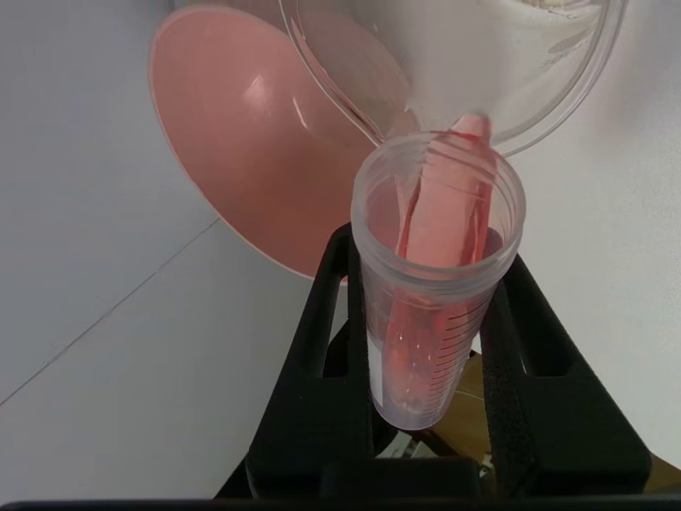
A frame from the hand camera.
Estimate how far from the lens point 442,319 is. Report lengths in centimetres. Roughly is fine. Maybe 10 centimetres.
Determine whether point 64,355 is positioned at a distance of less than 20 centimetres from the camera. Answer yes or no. No.
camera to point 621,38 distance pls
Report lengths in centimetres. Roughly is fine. I'd say 16 centimetres.
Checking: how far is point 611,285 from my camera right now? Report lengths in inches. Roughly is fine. Estimated at 10 inches.
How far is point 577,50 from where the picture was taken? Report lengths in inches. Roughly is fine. 7 inches from the camera.
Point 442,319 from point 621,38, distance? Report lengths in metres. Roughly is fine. Best guess: 0.14 metres.
